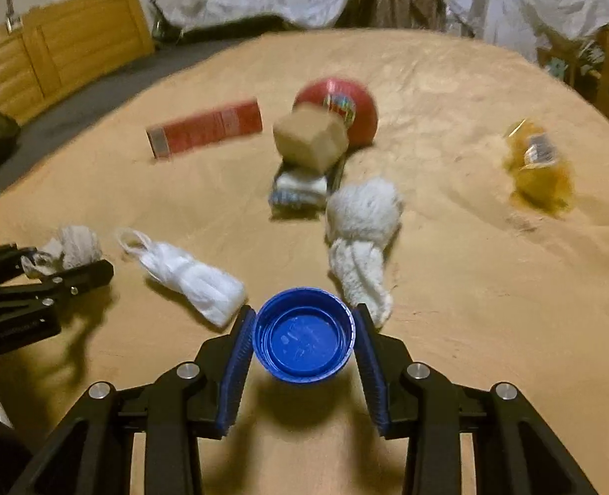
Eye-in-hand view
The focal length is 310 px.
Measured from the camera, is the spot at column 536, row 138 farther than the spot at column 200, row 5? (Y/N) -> N
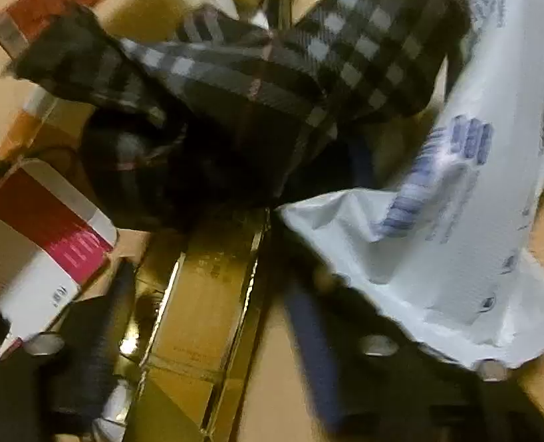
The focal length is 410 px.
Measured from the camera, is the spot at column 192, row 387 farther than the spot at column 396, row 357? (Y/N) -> Y
